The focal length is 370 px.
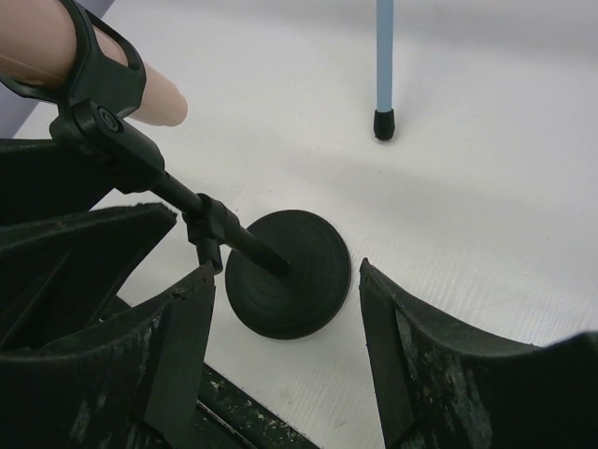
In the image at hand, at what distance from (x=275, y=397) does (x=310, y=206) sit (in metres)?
0.167

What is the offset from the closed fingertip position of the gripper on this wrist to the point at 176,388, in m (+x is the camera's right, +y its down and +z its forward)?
(-0.029, 0.025, -0.048)

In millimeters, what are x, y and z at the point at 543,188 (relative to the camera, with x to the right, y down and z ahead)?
(190, -30, 285)

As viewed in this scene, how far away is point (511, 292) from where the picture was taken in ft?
0.876

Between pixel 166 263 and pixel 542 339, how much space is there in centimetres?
33.2

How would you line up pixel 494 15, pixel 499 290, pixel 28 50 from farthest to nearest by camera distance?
pixel 494 15 > pixel 499 290 > pixel 28 50

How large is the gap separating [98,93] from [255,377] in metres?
0.245

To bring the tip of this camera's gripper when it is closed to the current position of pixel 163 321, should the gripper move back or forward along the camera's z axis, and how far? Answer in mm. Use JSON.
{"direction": "back", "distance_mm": 56}

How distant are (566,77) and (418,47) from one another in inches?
5.30

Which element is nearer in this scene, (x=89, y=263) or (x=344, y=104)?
(x=89, y=263)

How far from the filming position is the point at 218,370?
1.041ft

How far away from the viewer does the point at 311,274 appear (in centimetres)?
30.7

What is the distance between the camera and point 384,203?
0.323 meters

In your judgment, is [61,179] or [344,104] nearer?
[61,179]

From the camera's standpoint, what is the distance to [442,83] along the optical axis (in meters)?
0.345

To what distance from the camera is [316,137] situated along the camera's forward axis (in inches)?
14.56

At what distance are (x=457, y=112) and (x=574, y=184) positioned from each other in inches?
4.38

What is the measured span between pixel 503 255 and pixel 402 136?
13.7 cm

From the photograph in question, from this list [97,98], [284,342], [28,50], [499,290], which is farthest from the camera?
[284,342]

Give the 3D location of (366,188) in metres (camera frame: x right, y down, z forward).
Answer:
(0.059, -0.034, 0.333)

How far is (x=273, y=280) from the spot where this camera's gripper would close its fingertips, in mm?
168

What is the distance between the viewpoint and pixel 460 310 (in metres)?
0.274

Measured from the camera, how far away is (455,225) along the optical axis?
296 mm

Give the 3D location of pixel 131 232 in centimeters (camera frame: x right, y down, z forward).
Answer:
(-6.3, 0.2, 13.5)

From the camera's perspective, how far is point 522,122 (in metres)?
0.308

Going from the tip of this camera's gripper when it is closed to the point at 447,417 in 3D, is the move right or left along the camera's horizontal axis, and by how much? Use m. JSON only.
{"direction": "right", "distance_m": 0.031}

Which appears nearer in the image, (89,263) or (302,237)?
(89,263)
